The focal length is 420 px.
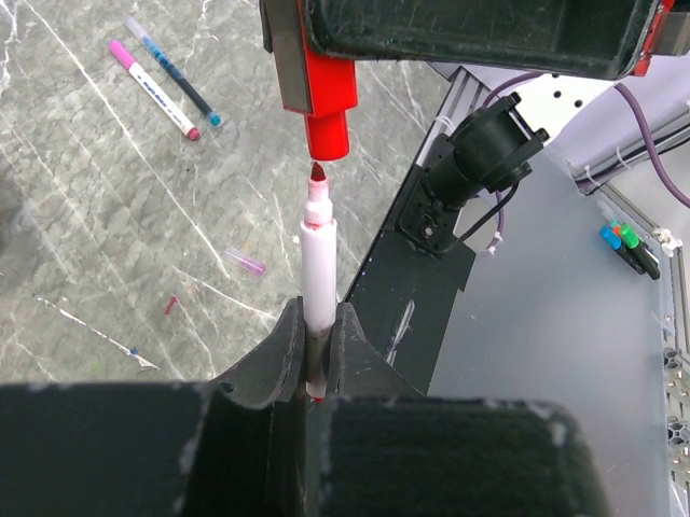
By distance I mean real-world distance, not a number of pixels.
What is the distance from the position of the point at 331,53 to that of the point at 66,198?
0.349 meters

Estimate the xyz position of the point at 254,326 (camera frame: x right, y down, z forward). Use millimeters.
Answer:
(-78, 58, 373)

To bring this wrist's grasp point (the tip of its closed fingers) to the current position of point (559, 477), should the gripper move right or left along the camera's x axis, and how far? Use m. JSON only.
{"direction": "right", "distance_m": 0.022}

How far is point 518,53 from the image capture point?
0.094 metres

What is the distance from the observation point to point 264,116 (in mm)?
471

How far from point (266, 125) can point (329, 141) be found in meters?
0.409

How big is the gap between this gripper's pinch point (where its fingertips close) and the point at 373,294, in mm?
295

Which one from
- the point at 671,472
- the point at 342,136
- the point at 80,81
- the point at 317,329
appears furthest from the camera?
the point at 671,472

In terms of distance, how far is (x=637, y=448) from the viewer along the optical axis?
54.4 centimetres

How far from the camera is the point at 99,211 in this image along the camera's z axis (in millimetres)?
349

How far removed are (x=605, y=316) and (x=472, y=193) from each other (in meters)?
0.310

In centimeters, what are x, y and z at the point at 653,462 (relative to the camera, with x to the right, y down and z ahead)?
(40.7, 26.4, 54.8)

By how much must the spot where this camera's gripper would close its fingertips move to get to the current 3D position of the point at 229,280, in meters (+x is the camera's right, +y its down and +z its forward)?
(-0.096, 0.000, 0.228)

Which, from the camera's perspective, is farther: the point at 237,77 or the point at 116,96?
the point at 237,77

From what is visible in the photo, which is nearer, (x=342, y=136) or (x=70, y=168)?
(x=342, y=136)

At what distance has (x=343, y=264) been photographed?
442 millimetres

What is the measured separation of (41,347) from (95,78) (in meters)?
0.256

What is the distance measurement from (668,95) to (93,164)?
0.765 metres

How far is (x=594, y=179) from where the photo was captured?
0.724 meters

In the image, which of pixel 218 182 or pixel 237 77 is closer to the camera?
pixel 218 182

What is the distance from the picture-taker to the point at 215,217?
1.299 feet

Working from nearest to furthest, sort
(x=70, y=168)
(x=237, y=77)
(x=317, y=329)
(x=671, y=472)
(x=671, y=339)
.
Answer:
(x=317, y=329), (x=70, y=168), (x=237, y=77), (x=671, y=472), (x=671, y=339)

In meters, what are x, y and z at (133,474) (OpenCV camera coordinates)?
(-0.016, 0.016, 0.032)

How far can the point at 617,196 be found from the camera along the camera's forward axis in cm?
79.6

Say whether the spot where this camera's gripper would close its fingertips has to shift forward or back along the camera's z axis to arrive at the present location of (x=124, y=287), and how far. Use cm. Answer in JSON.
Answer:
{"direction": "forward", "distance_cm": 18.6}

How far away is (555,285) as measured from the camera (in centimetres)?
59.3

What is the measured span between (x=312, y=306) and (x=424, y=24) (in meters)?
0.070
